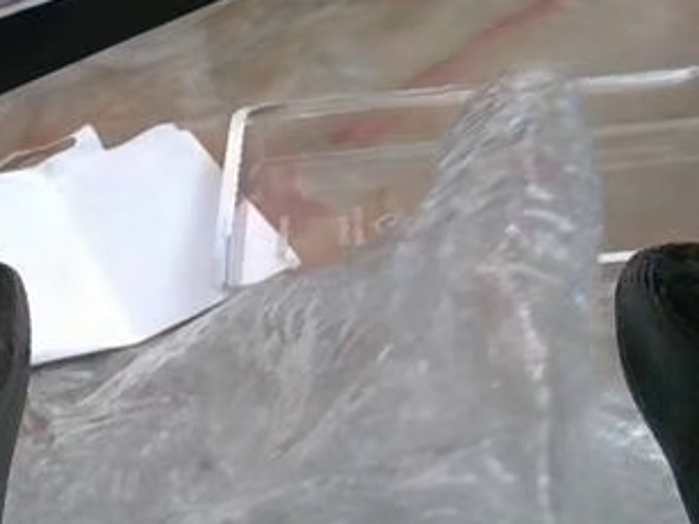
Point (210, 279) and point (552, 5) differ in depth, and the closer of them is point (210, 279).
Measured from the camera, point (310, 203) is 30.6 cm away.
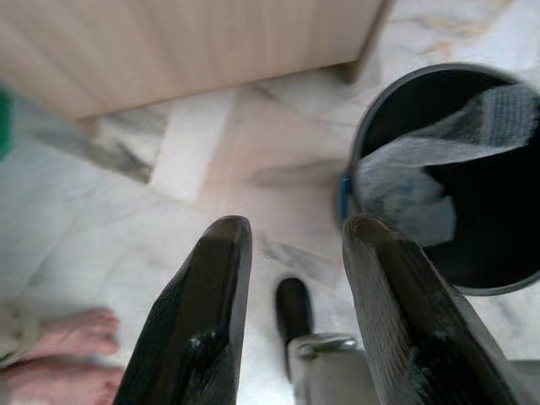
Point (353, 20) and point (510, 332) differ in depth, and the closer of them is point (353, 20).
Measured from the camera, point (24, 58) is 44.0 cm away.
